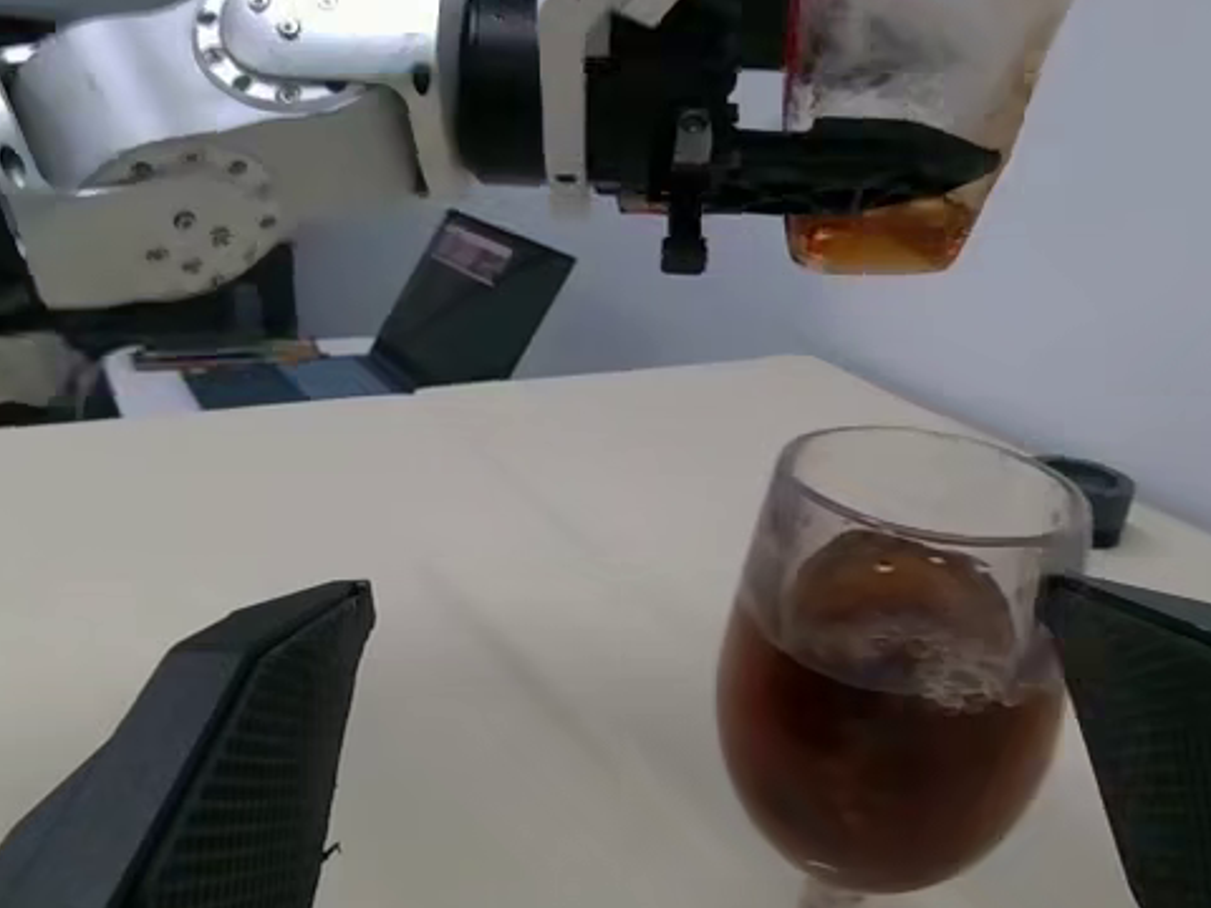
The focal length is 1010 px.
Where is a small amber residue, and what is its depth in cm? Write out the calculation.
Location: (886, 233)
Edge pixels: (791, 254), (969, 230)
Span in the image = sqrt((969 - 791)^2 + (254 - 230)^2) = 180 px
Physical span: about 4.8 cm
Depth = focal length * physical span / span in the image = 1010 * 4.8 / 180 = 26.9 cm
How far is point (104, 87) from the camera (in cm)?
23.7
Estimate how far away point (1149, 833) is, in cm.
8.3
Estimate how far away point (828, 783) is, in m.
0.19
